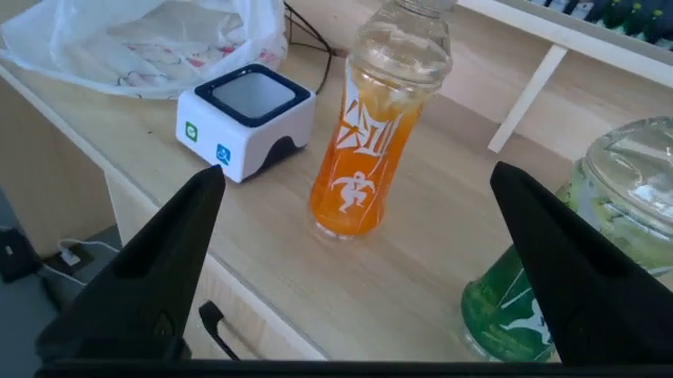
For someone standing in front of the camera and facing it, is the white shopping bag at pixel <141, 48> to their left or right?
=> Right.
Which way, left or right, should the robot turn its wrist to bring the white shopping bag at pixel <141, 48> to the middle of the picture?
=> Left.
